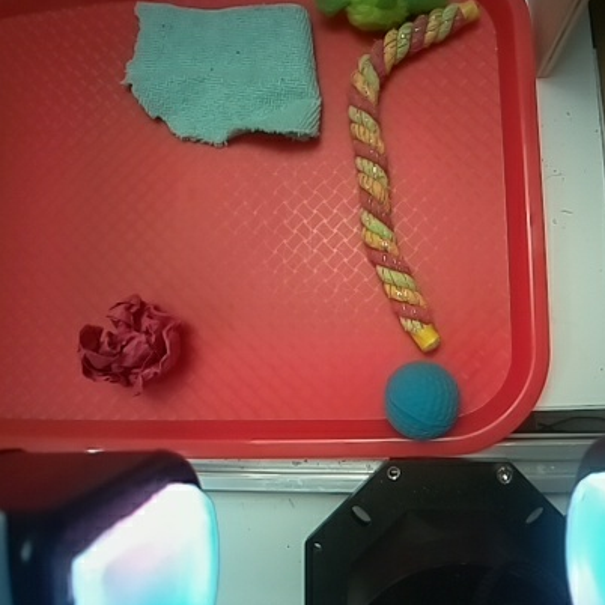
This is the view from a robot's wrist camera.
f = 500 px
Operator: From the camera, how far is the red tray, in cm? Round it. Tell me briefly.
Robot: The distance from the camera to the red tray is 29cm.
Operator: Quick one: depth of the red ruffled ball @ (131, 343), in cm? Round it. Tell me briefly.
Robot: The range from the camera to the red ruffled ball @ (131, 343) is 26cm.
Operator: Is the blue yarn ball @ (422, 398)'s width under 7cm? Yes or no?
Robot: yes
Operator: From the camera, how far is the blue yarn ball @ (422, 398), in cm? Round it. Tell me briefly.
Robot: The z-distance from the camera to the blue yarn ball @ (422, 398) is 25cm.
